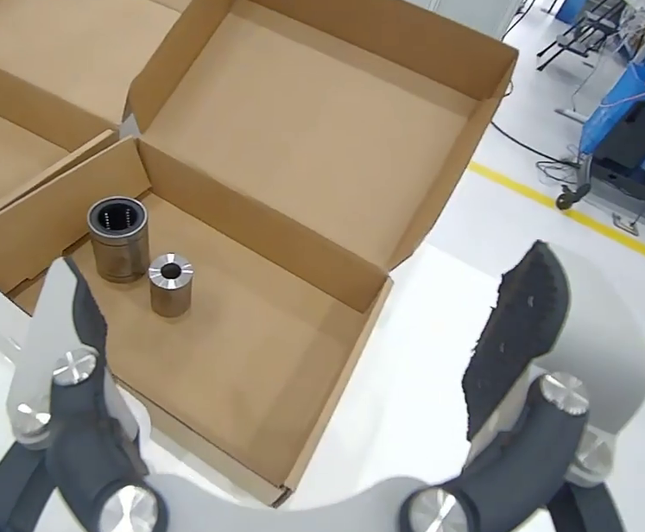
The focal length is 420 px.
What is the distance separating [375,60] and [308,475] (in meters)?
0.399

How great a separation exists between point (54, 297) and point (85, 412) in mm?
34

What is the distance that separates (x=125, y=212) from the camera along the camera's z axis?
367 mm

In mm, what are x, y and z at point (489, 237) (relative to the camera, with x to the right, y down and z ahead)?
(620, -105, 1547)

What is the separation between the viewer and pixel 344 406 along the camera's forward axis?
0.377 meters

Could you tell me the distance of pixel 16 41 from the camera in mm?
465

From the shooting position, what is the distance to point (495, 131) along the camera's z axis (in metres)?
2.119

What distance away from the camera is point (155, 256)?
0.420 metres

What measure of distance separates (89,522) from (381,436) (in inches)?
13.18

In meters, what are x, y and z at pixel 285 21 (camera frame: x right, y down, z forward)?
(-0.042, -0.270, 0.432)

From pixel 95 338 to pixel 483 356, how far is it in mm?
93

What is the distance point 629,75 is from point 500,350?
8.645 feet

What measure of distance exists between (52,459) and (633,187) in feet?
7.545

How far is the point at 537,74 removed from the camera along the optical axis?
2.871m

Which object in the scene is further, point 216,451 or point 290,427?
point 290,427

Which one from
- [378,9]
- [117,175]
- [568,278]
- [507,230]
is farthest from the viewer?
[507,230]

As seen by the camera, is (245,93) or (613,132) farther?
(613,132)

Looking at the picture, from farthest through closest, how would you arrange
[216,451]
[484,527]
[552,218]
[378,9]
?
[552,218] > [378,9] > [216,451] > [484,527]

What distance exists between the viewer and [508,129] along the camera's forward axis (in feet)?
7.096

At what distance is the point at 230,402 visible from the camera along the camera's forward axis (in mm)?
353

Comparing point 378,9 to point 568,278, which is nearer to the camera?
point 568,278

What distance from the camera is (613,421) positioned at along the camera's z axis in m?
0.082

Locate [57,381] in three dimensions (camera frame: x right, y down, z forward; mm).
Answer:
(-53, 23, 80)
